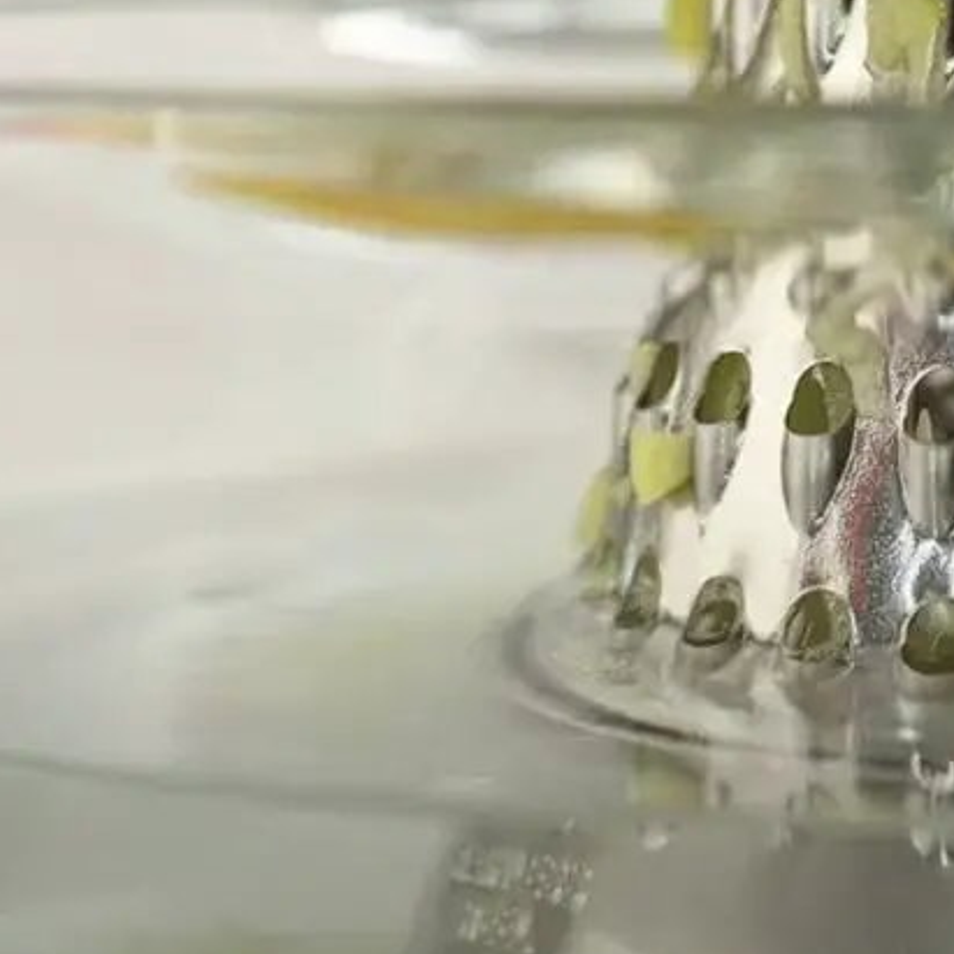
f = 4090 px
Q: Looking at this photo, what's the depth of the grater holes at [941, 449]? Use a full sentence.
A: Looking through the camera, the grater holes at [941, 449] is about 0.352 m away.
